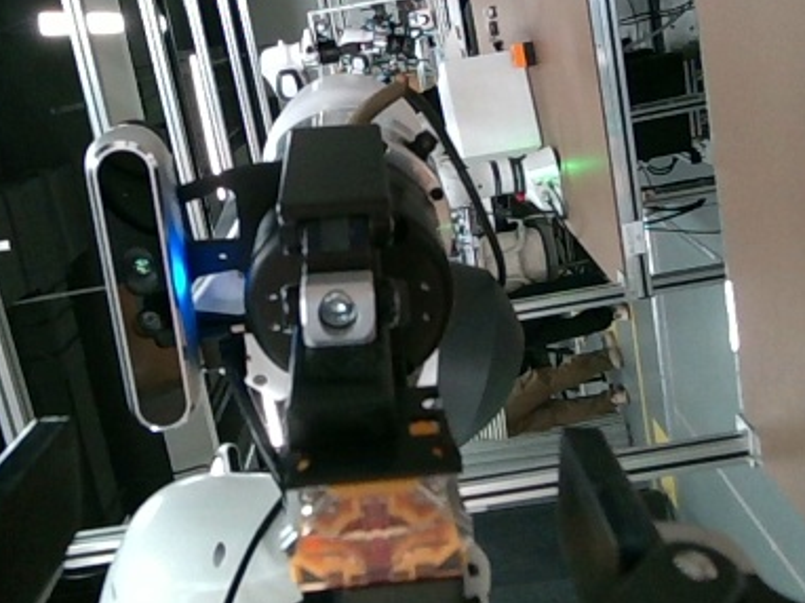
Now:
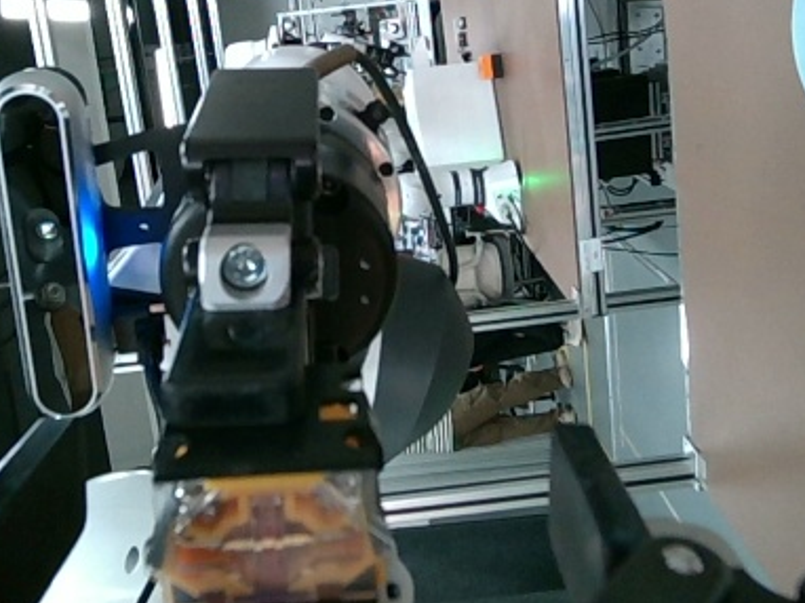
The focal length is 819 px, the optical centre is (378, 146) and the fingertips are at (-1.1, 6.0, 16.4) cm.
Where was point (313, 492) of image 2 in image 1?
[410, 493]
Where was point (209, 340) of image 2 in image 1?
[312, 371]
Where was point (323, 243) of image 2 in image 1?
[396, 280]
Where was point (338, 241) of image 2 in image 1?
[403, 271]
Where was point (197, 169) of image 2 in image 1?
[290, 226]
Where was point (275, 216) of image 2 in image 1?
[358, 264]
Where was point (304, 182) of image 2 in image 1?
[380, 234]
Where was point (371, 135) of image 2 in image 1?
[422, 164]
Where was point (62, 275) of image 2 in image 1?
[157, 304]
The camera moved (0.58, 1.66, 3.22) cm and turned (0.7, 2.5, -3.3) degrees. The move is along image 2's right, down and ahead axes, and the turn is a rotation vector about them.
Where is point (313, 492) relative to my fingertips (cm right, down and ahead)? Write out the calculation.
Same point in image 1: (410, 493)
Lens distortion: small
Corrected for the turn = (410, 493) rotated by (-0.7, -2.5, 3.3) degrees = (354, 505)
Parallax in x = 354 - 313 = 41 px
Pixels from centre = 354 - 378 = -24 px
Depth = (focal length · move right - pixels from centre · move ahead) / parallax = (819 · 0.58 - (-24) · 3.22) / 41 = (475.02 - (-77.28)) / 41 = 552.3 / 41 = 13.5 cm
Right of the camera = (x - centre x) · depth / focal length = (313 - 378) · 13.5 / 819 = -1.1 cm
Down from the camera = (y - centre y) · depth / focal length = (492 - 146) · 13.5 / 819 = 5.7 cm
Offset = (right, down, depth) - fingertips = (-1.1, 5.7, 13.5) - (-1.1, 6.0, 16.4) = (0.0, -0.3, -2.9) cm
Would closing now pinch that exact spot? maybe
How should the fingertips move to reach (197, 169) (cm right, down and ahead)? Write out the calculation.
Same point in image 1: (290, 226)
Lens distortion: small
Corrected for the turn = (290, 226) rotated by (-0.7, -2.5, 3.3) degrees = (249, 230)
Parallax in y = 230 - 169 = 61 px
Pixels from centre = 230 - 146 = 84 px
Depth = (focal length · move down - pixels from centre · move ahead) / parallax = (819 · 1.66 - 84 · 3.22) / 61 = (1359.54 - 270.48) / 61 = 1089.06 / 61 = 17.9 cm
Right of the camera = (x - centre x) · depth / focal length = (197 - 378) · 17.9 / 819 = -4.0 cm
Down from the camera = (y - centre y) · depth / focal length = (169 - 146) · 17.9 / 819 = 0.5 cm
Offset = (right, down, depth) - fingertips = (-4.0, 0.5, 17.9) - (-1.1, 6.0, 16.4) = (-2.9, -5.5, 1.5) cm
Would closing now pinch that exact spot? no
